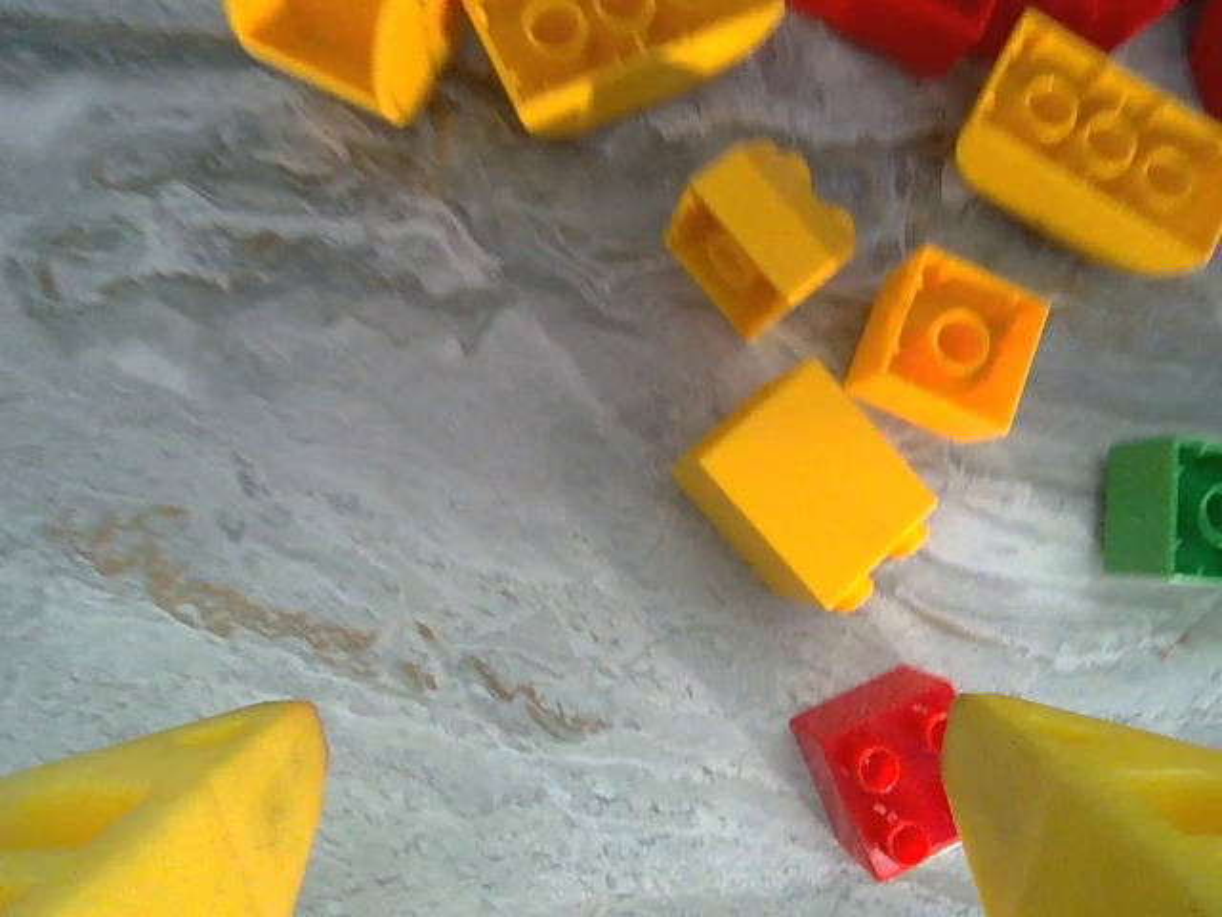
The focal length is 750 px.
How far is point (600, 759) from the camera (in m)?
0.165
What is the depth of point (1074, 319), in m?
0.188
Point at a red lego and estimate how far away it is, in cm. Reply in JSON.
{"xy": [871, 744], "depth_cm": 15.3}
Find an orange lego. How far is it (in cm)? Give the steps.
Location: (948, 344)
Opposite edges: (873, 312), (1026, 381)
Apparent size = sqrt((1026 - 873)**2 + (381 - 312)**2) = 168 px
True size ~ 3.6 cm
Distance from the camera = focal length * true size / apparent size = 750 * 3.6 / 168 = 16.1 cm
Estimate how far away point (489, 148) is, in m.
0.175
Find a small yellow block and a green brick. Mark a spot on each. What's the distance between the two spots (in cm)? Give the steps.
Small yellow block: pixel (753, 234), depth ~ 14.7 cm
Green brick: pixel (1165, 482), depth ~ 16.4 cm
Offset across the image ~ 10.7 cm
Depth offset = 16.4 - 14.7 = 1.7 cm
Total distance = sqrt(offset across the image**2 + depth offset**2) = sqrt(10.7**2 + 1.7**2) = 10.8 cm
